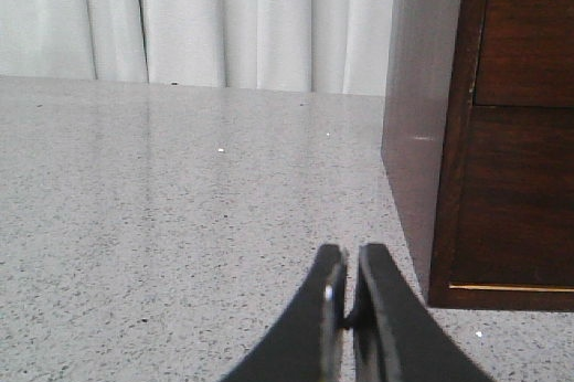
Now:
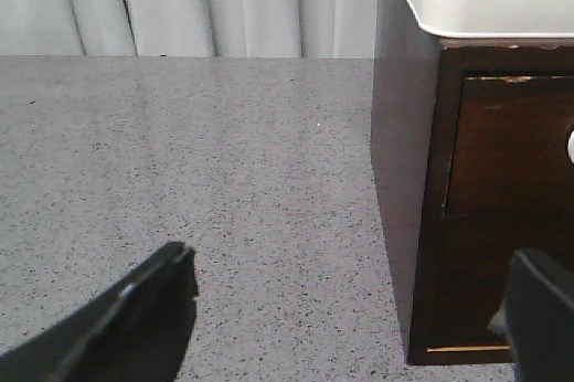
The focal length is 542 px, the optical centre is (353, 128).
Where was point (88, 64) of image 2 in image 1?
[99, 85]
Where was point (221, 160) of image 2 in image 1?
[227, 152]
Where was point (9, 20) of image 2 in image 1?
[27, 40]
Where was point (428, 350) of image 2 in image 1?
[451, 286]
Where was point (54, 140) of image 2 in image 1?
[57, 131]
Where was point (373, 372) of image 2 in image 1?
hidden
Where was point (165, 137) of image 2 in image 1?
[170, 134]
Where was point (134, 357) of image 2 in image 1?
on the gripper
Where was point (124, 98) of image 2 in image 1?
[132, 108]
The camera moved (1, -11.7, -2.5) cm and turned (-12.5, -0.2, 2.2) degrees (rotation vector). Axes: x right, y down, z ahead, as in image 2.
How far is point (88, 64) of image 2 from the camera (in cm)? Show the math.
Same point in image 1: (99, 85)
Lens distortion: small
Corrected for the turn = (99, 85) rotated by (12.5, 0.2, -2.2) degrees = (87, -27)
Disparity in y = -27 − 64 = -91 px
Pixels from centre = -27 − 128 = -155 px
Depth = (focal length × move down − pixels from centre × move ahead) ÷ disparity = (542 × (-11.7) − (-155) × (-2.5)) ÷ (-91) = (-6341.4 − 387.5) ÷ (-91) = -6728.9 ÷ (-91) = 73.9 cm
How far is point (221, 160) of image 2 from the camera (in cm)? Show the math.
Same point in image 1: (227, 152)
Lens distortion: small
Corrected for the turn = (227, 152) rotated by (12.5, 0.2, -2.2) degrees = (226, 38)
Disparity in y = 38 − 160 = -122 px
Pixels from centre = 38 − 128 = -90 px
Depth = (focal length × move down − pixels from centre × move ahead) ÷ disparity = (542 × (-11.7) − (-90) × (-2.5)) ÷ (-122) = (-6341.4 − 225) ÷ (-122) = -6566.4 ÷ (-122) = 53.8 cm
